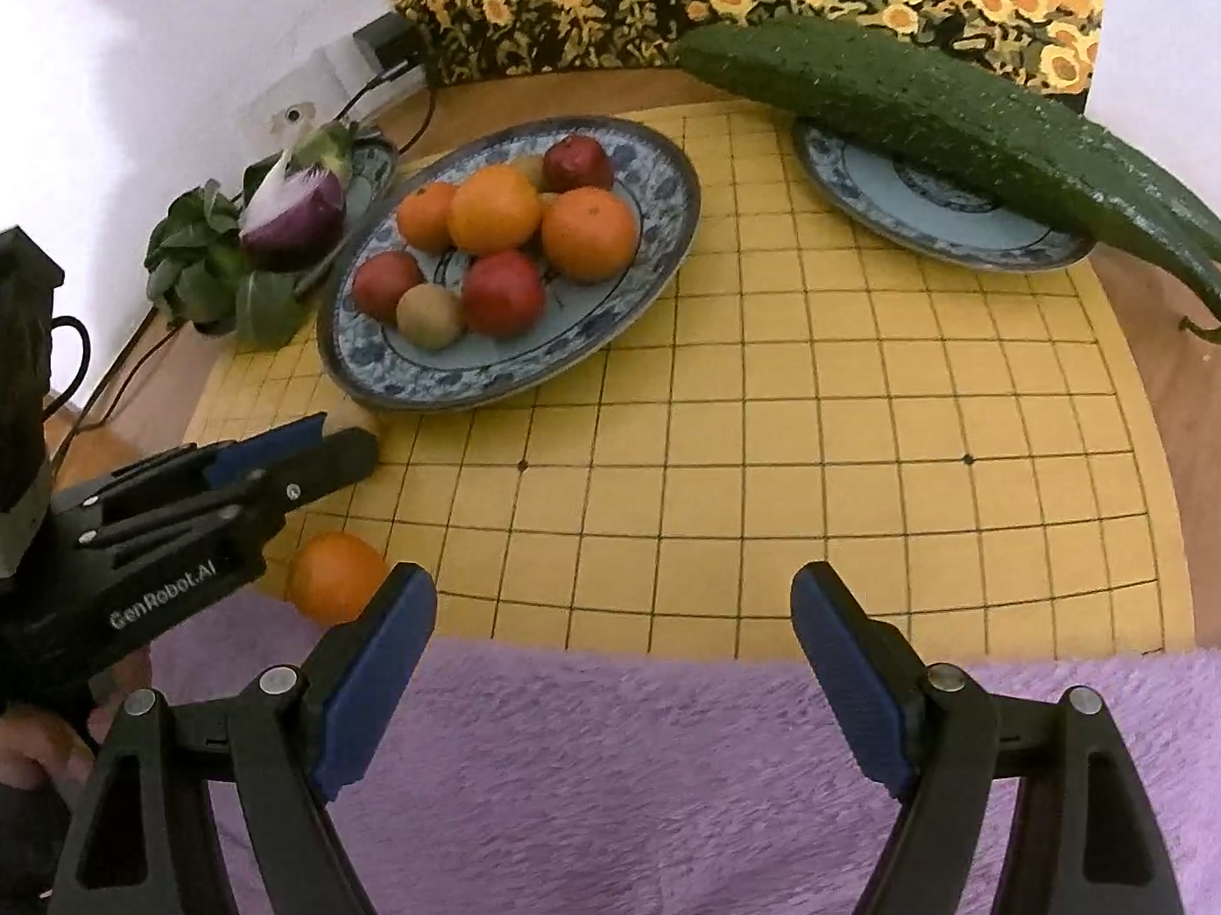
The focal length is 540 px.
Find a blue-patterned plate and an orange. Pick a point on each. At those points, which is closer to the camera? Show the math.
Blue-patterned plate: pixel (374, 363), depth: about 20.5 cm
Orange: pixel (588, 229), depth: about 17.6 cm
Depths: 17.6 < 20.5
Closer: orange
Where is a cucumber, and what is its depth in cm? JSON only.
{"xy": [997, 138], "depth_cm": 14.1}
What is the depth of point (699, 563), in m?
0.15
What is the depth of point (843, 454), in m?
0.15
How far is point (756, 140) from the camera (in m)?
0.23
